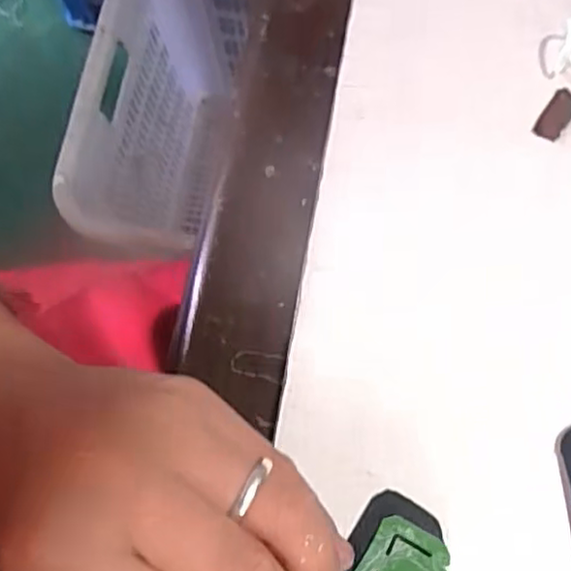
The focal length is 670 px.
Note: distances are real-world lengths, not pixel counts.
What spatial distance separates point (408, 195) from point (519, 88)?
0.063m

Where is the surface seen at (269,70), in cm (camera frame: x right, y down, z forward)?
(-0.5, -8.7, 29.9)

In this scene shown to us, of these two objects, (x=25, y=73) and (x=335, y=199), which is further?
(x=25, y=73)

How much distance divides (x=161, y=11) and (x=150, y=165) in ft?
0.664

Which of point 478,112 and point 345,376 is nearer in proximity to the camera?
point 345,376

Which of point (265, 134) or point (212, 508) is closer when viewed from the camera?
point (212, 508)

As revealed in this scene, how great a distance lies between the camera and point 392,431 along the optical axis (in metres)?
0.232

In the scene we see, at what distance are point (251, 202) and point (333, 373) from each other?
0.258 feet

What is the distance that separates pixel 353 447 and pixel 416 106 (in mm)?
139

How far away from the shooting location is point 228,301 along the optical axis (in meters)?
0.262

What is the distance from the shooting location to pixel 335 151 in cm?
27.3

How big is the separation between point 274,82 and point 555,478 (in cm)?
19.4

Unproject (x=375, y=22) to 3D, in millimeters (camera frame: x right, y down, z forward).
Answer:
(39, -106, 292)

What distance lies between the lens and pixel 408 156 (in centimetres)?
27.3

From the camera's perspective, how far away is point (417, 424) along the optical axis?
0.764ft

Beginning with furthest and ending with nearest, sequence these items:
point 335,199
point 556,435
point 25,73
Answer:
point 25,73 → point 335,199 → point 556,435

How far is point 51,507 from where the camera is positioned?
0.522 ft

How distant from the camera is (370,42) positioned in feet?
0.953

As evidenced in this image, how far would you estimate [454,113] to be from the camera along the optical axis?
27.4 centimetres

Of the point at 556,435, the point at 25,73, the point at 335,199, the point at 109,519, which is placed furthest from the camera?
the point at 25,73

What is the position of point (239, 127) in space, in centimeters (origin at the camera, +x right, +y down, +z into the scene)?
(-1.7, -6.1, 28.8)

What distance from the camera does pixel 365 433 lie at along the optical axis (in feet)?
0.763

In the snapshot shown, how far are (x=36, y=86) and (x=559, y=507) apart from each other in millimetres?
1207
